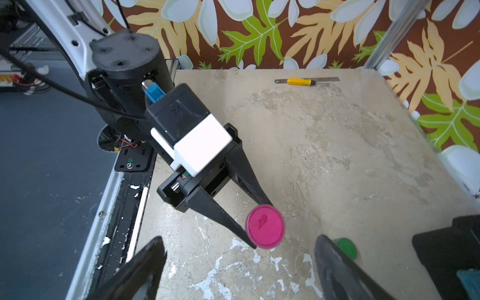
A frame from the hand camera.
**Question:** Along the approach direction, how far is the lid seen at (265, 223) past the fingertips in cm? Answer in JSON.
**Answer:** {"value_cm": 4.0}

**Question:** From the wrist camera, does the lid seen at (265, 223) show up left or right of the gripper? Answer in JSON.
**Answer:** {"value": "right"}

